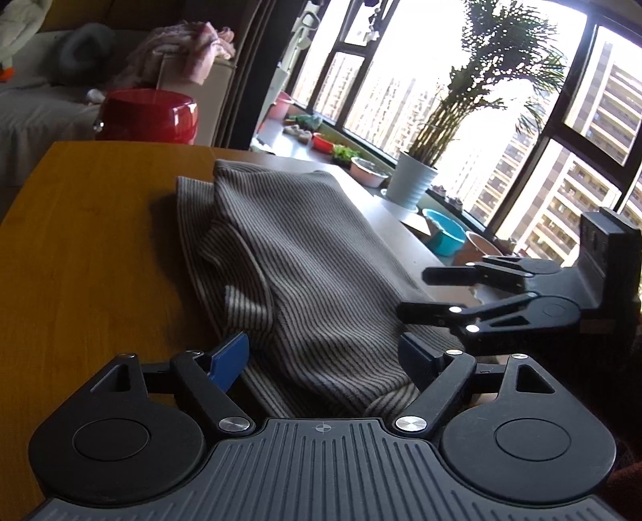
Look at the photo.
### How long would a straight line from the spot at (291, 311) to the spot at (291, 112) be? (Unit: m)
3.984 meters

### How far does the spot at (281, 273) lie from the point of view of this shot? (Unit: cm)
21.3 centimeters

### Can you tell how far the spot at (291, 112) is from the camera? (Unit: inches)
141.4 inches

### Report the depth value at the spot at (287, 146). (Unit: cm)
261.2 centimeters

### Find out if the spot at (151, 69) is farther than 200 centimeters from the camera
no

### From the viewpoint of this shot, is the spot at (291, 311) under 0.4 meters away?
yes

